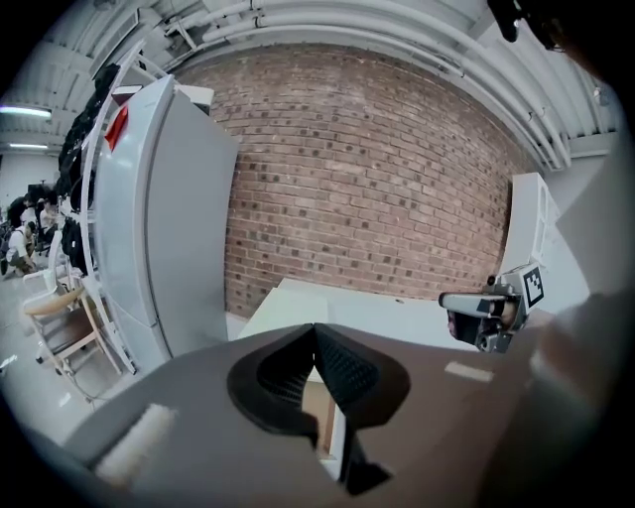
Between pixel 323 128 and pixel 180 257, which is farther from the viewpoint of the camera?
pixel 323 128

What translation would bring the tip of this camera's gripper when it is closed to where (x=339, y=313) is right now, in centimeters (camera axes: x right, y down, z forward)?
(11.1, 23.0, 54.6)

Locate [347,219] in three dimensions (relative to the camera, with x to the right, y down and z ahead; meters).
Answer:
(0.192, -0.183, 0.831)

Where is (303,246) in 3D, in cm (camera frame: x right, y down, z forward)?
(-6.4, -3.0, 87.3)

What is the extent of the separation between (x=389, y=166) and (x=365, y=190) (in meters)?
0.216

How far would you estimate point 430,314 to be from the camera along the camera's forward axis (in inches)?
28.59

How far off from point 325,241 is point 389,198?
0.453 meters

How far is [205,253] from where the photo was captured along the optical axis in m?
0.667

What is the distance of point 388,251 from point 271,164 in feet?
2.857

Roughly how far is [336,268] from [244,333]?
0.641 metres

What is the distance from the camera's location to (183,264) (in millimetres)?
515

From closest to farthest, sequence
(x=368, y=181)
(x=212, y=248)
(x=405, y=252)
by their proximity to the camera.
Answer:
(x=212, y=248), (x=368, y=181), (x=405, y=252)

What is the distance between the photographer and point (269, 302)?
1.724ft

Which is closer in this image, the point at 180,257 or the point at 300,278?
the point at 180,257

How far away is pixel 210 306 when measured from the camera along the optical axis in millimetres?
756

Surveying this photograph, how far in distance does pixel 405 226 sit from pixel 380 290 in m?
0.429

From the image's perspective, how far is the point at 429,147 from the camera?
708 millimetres

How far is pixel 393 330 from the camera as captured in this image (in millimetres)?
563

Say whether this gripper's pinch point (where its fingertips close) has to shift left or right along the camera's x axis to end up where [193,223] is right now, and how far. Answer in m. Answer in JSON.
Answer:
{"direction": "left", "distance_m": 0.531}

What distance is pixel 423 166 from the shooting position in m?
0.739

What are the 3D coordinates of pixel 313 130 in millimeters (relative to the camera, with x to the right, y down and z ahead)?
(-5, -709, 733)

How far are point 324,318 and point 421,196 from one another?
895 millimetres

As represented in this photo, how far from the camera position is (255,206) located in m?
0.839

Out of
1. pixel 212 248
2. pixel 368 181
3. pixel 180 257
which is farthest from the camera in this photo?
pixel 368 181

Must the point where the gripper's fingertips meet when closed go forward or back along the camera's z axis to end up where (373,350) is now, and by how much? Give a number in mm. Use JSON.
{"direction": "back", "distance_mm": 56}

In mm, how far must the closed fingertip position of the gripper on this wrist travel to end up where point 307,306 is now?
466
